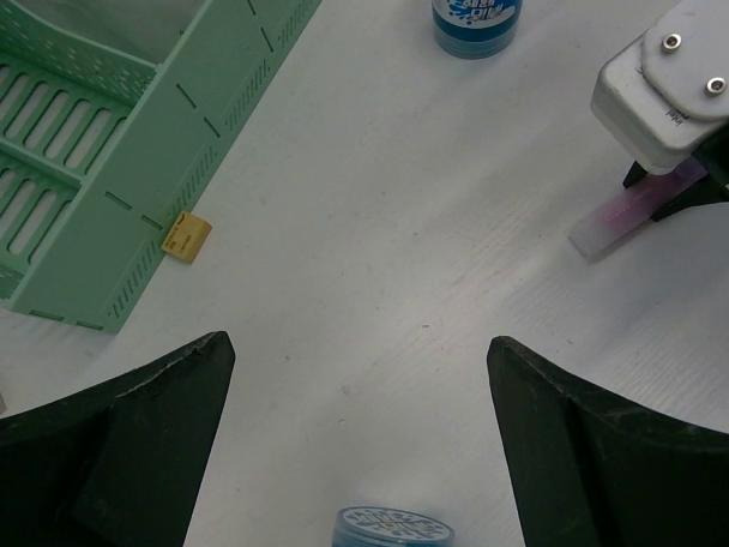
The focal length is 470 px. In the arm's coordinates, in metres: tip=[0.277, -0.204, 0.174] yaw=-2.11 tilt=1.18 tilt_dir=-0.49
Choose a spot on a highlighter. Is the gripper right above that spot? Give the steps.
Highlighter: at (624, 218)
Going straight down, the gripper lands at: (398, 391)
Gap right in the picture ≈ 0.147 m
Gap up in the picture ≈ 0.105 m
Picture right, in the arm's axes = (cos(yaw), sin(yaw)) = (cos(-2.11), sin(-2.11)) = (-0.513, -0.858)
Picture up, in the arm's axes = (-sin(yaw), cos(yaw)) = (0.858, -0.513)
Move = gap right · picture right + gap up · picture up = 0.147 · (-0.513, -0.858) + 0.105 · (0.858, -0.513) = (0.015, -0.180) m
New position = tip + move = (0.277, -0.204) + (0.015, -0.180) = (0.292, -0.384) m
Length of the move = √(0.015² + (-0.180)²) = 0.181 m
Lined up (within 0.02 m)? 0.181 ≥ 0.02, so no
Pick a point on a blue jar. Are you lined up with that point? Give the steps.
Blue jar: at (392, 539)
Going straight down, the gripper lands at: (398, 391)
Gap right in the picture ≈ 0.001 m
Gap up in the picture ≈ -0.075 m
Picture right, in the arm's axes = (cos(yaw), sin(yaw)) = (cos(-2.11), sin(-2.11)) = (-0.513, -0.858)
Picture up, in the arm's axes = (-sin(yaw), cos(yaw)) = (0.858, -0.513)
Move = gap right · picture right + gap up · picture up = 0.001 · (-0.513, -0.858) + (-0.075) · (0.858, -0.513) = (-0.065, 0.038) m
New position = tip + move = (0.277, -0.204) + (-0.065, 0.038) = (0.212, -0.166) m
Length of the move = √((-0.065)² + 0.038²) = 0.075 m
Lined up (within 0.02 m)? 0.075 ≥ 0.02, so no
